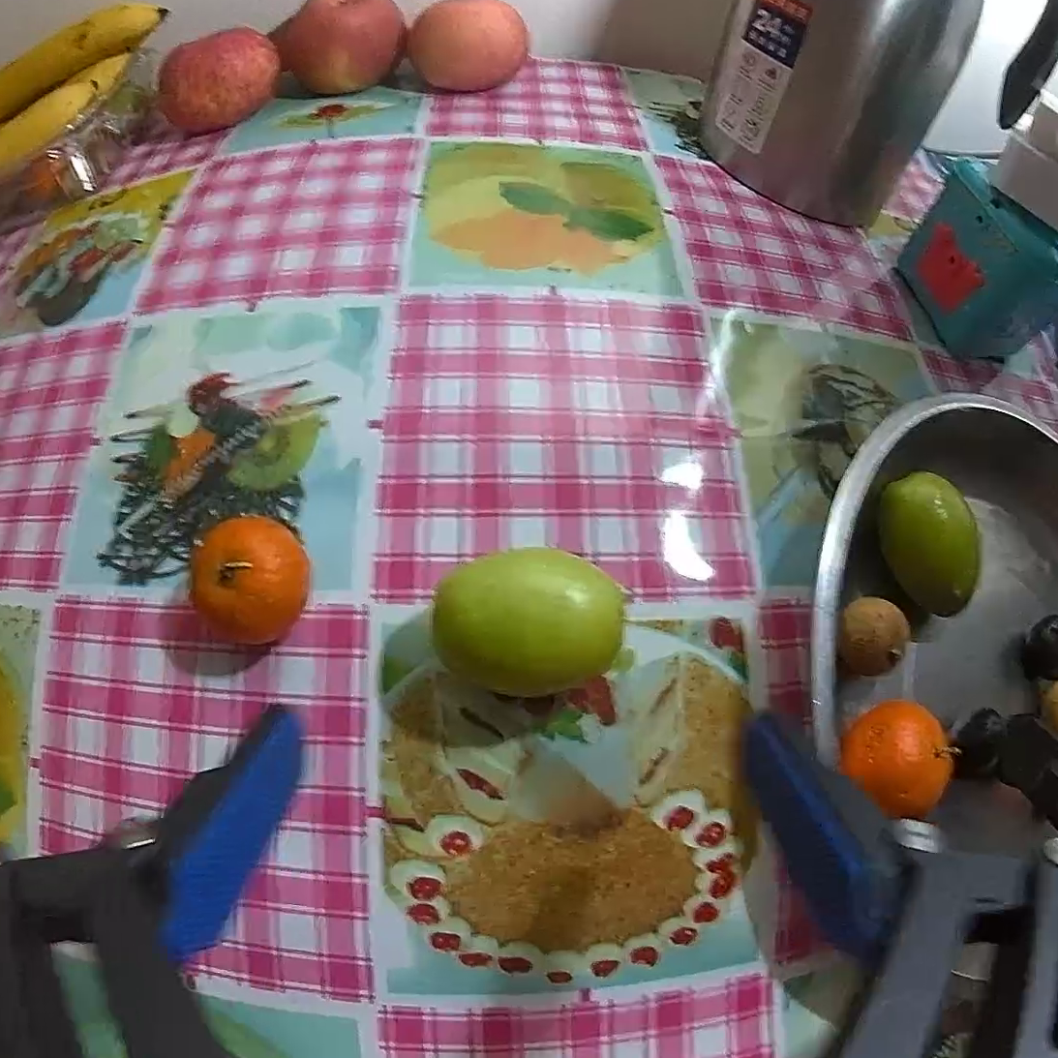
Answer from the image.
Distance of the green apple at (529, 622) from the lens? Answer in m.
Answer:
0.142 metres
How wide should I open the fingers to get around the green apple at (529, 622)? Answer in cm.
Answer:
5.0 centimetres
